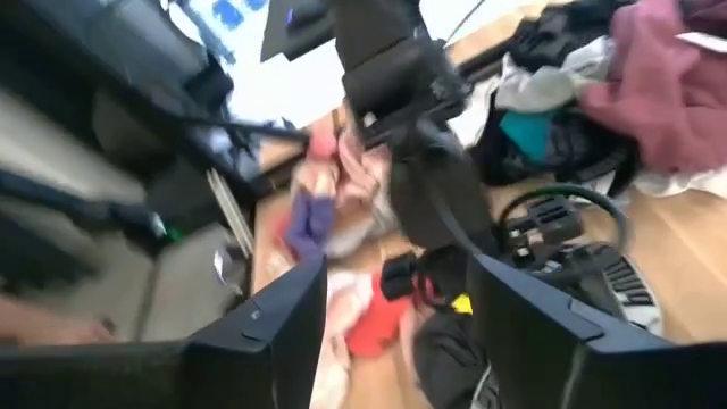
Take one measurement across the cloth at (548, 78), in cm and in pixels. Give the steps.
Actual size ≈ 13.2 cm
Endpoints: (499, 88), (606, 67)
Size in the image = √((606 - 499)² + (88 - 67)²) = 109 px
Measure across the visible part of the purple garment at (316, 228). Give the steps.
Actual size ≈ 6.5 cm
Endpoints: (290, 222), (331, 232)
Size in the image = √((331 - 290)² + (232 - 222)²) = 42 px
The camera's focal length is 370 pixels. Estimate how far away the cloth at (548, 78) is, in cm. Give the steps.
Depth = focal length × actual size / size in the image = 370 × 13.2 / 109 = 44.8 cm
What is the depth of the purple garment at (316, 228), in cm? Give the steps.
Depth = focal length × actual size / size in the image = 370 × 6.5 / 42 = 57.3 cm
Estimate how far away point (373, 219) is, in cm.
54.7
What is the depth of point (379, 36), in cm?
26.7
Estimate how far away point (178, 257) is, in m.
2.101
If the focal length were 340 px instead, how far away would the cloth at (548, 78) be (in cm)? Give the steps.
Depth = focal length × actual size / size in the image = 340 × 13.2 / 109 = 41.2 cm
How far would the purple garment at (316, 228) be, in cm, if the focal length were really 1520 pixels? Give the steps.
Depth = focal length × actual size / size in the image = 1520 × 6.5 / 42 = 235.2 cm
